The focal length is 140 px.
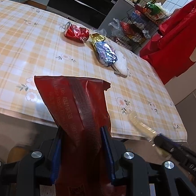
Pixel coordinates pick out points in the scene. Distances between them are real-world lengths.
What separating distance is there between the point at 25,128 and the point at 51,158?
715mm

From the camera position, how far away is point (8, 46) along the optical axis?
0.296 m

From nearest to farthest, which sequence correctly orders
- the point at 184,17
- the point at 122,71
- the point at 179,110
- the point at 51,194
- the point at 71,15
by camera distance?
the point at 51,194, the point at 122,71, the point at 184,17, the point at 179,110, the point at 71,15

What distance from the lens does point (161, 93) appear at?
27.87 inches

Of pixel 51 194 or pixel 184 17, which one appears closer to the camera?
pixel 51 194

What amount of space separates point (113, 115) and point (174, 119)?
440 mm

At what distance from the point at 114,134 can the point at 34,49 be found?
1.066ft

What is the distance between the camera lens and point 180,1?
3.541 feet

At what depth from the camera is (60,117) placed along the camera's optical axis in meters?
0.101

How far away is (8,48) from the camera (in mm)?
293

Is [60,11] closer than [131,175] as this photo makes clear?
No

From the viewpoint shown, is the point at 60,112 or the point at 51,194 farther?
the point at 51,194

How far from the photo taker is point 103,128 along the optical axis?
0.376 feet

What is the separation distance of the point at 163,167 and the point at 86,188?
6.1 cm

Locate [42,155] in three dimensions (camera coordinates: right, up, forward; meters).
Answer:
(-0.033, -0.035, 0.073)

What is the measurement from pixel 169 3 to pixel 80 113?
1924mm

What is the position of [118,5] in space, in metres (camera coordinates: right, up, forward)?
(0.347, 1.353, 1.678)

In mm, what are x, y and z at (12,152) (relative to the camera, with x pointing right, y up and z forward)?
(-361, -241, 473)

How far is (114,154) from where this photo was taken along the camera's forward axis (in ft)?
0.275

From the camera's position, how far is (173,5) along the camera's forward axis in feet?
3.921

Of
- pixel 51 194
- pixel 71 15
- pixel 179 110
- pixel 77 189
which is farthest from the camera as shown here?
pixel 71 15

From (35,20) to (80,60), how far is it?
27.3 centimetres

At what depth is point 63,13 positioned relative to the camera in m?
1.785
